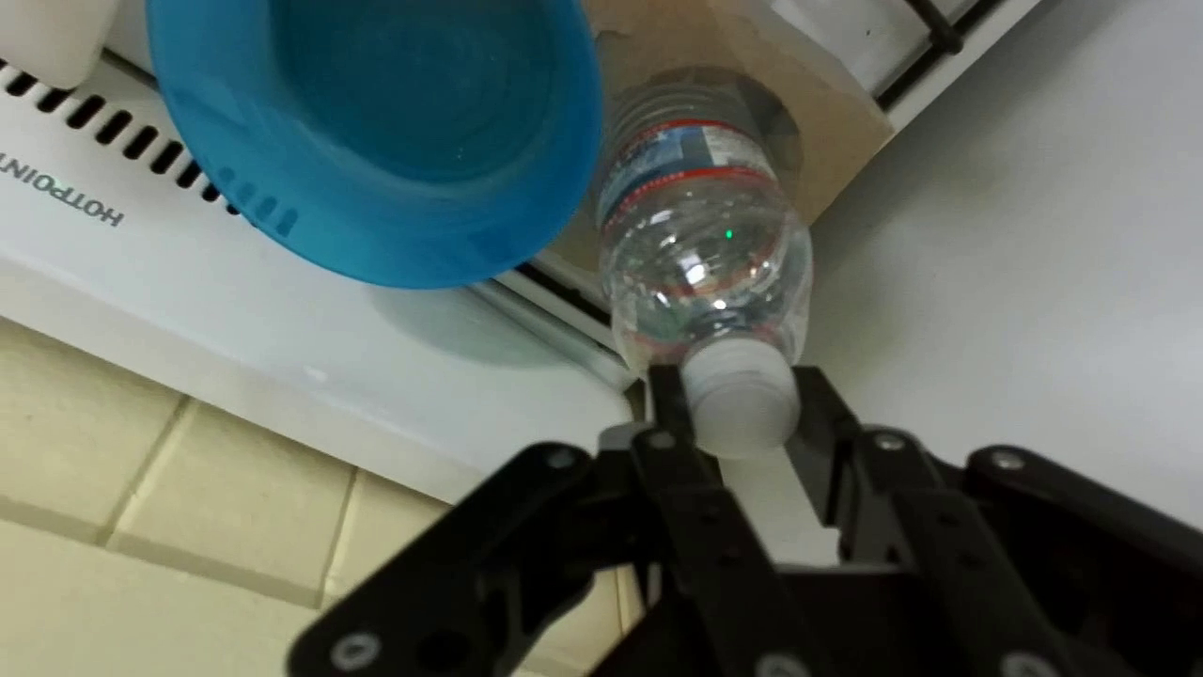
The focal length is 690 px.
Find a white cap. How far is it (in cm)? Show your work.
Location: (741, 401)
Endpoints: (729, 337), (756, 458)
Apparent size = √((756 − 729)² + (458 − 337)²) = 124 px
Actual size ≈ 2.9 cm
Distance = focal length × actual size / apparent size = 690 × 2.9 / 124 = 16.1 cm
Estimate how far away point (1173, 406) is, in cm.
27.3
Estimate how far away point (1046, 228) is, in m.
0.34
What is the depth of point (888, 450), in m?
0.12
